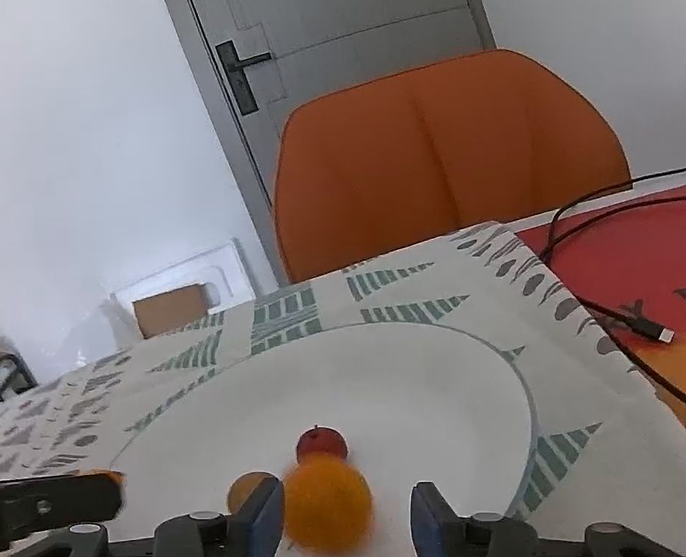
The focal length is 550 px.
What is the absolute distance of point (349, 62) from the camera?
1.580 metres

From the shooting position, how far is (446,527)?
94 mm

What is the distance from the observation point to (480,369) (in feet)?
0.775

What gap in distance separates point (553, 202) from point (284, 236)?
35.5 centimetres

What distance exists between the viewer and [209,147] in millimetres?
1633

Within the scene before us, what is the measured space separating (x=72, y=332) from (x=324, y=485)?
65.45 inches

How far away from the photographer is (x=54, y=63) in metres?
1.492

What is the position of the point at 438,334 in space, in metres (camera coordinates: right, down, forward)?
(0.047, 0.027, 0.268)

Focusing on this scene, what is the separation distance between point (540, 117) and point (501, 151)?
73 millimetres

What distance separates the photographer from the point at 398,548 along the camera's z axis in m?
0.191

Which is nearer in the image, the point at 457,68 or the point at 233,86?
the point at 457,68

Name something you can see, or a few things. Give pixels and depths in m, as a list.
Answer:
- blurred orange fruit [330, 504]: 0.195 m

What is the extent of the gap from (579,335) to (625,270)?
0.124 m

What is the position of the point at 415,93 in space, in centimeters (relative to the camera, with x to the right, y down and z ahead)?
(10.1, -26.8, 76.0)

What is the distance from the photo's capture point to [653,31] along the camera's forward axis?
0.801 metres

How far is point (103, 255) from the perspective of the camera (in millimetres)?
1711

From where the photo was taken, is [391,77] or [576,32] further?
[576,32]

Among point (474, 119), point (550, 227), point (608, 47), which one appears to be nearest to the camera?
point (550, 227)
